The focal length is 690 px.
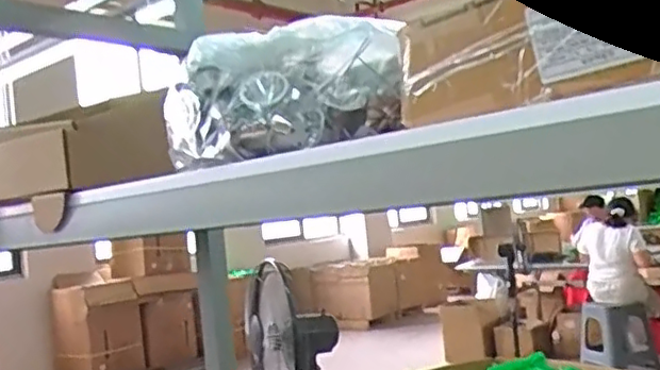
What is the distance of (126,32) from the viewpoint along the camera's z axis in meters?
1.117

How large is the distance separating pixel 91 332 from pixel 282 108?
97.02 inches

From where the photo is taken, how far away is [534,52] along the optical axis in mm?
404

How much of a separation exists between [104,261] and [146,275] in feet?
0.739

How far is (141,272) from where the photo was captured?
2772mm

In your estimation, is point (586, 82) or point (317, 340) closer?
point (586, 82)

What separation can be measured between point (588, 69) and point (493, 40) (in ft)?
0.193

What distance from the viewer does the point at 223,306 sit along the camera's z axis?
1.053 meters

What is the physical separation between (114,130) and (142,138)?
0.055 m

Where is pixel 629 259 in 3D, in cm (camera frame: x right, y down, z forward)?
(115.8, 29.0, 268.7)

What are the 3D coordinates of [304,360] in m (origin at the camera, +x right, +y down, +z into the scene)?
(-0.054, 0.377, 1.483)

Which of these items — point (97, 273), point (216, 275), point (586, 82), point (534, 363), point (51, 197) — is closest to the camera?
point (586, 82)

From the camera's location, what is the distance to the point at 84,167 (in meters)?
0.686

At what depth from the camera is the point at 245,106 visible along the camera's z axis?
0.532m

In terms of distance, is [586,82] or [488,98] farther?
[488,98]

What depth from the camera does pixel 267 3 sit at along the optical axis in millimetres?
2536

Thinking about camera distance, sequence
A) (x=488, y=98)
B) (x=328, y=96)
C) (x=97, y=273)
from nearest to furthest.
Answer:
(x=488, y=98) < (x=328, y=96) < (x=97, y=273)

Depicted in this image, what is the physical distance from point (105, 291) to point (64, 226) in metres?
2.208

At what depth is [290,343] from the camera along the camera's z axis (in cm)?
148.1

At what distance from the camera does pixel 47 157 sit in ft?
2.484

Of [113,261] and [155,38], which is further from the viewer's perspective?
[113,261]

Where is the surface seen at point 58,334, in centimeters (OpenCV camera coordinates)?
(-102.3, 56.3, 260.3)

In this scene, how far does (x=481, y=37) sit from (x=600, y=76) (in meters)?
0.076
